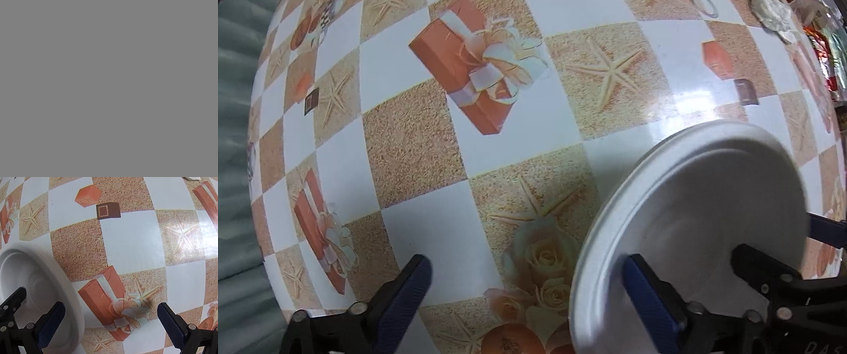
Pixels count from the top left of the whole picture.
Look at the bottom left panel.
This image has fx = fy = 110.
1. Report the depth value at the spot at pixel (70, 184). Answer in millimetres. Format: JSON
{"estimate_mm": 130}
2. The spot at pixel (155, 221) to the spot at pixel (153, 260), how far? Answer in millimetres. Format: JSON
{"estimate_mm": 51}
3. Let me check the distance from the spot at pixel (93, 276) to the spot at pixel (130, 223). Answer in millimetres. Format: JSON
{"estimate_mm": 84}
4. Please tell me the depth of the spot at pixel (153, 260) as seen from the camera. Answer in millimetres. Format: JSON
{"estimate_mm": 134}
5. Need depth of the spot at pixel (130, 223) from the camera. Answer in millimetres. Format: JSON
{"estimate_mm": 132}
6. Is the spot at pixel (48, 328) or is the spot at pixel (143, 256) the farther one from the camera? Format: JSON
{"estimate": "spot at pixel (143, 256)"}
